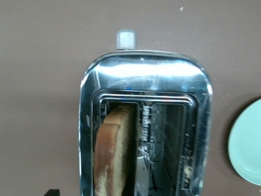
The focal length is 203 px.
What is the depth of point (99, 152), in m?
0.186
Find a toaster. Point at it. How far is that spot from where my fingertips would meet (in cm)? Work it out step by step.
Where the fingertips would meet: at (120, 193), depth ~ 16.4 cm
Toaster: at (142, 78), depth ~ 21.5 cm
Ahead = object depth - fingertip depth = 21.5 - 16.4 = 5.1 cm
Right of the fingertips ~ 2.0 cm
Down from the fingertips ~ -10.3 cm
Straight-line distance = sqrt(ahead**2 + right**2 + down**2) = sqrt(5.1**2 + 2.0**2 + (-10.3)**2) = 11.7 cm
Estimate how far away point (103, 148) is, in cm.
18.6
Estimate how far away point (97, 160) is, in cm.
18.6
